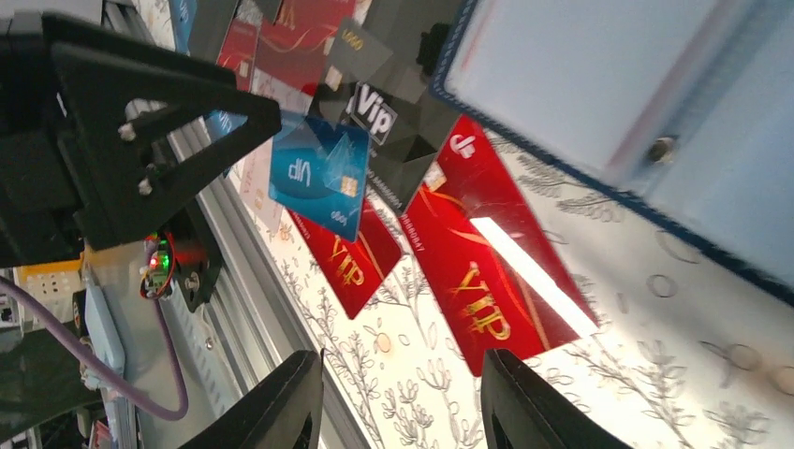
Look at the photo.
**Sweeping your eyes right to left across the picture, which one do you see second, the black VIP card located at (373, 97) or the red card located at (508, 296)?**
The black VIP card.

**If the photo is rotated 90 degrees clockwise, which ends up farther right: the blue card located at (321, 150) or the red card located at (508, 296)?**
The blue card.

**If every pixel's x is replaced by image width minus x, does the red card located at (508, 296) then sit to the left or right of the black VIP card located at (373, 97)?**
Left.

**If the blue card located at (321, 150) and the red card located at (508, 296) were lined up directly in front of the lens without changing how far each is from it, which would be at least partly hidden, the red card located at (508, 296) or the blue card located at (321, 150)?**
The blue card.

